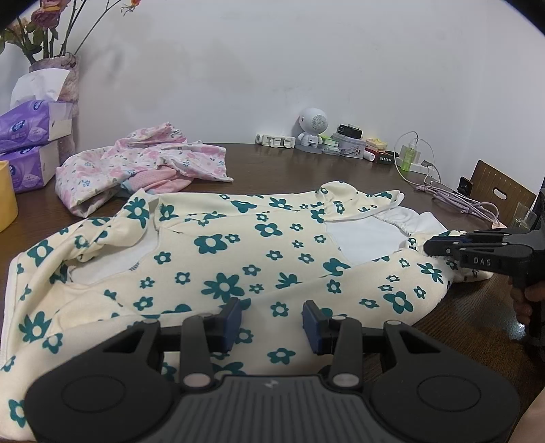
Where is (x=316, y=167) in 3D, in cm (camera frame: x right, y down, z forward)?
(10.1, -18.0, 55.7)

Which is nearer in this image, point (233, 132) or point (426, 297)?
point (426, 297)

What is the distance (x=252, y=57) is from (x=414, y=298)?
2.165 feet

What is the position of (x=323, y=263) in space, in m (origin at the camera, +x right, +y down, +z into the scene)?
(0.048, 0.017, 0.238)

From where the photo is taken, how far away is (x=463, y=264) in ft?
0.69

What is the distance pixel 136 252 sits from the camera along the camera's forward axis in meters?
0.20

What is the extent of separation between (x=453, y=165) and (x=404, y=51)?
2.901ft

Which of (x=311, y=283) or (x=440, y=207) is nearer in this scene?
(x=311, y=283)

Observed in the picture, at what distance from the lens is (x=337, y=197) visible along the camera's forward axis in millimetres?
357

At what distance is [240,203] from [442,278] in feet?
0.81

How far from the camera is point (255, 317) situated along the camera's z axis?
16.8cm

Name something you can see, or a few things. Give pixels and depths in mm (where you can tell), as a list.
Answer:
- purple tissue packs (27, 136)
- pink floral garment (143, 164): 300 mm

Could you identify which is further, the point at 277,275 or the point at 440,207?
the point at 440,207

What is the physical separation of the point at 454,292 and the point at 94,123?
0.76 meters

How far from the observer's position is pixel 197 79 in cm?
51.2

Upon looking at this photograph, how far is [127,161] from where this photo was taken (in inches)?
12.13

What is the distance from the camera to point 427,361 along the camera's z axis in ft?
0.20

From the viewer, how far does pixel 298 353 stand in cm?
14.4
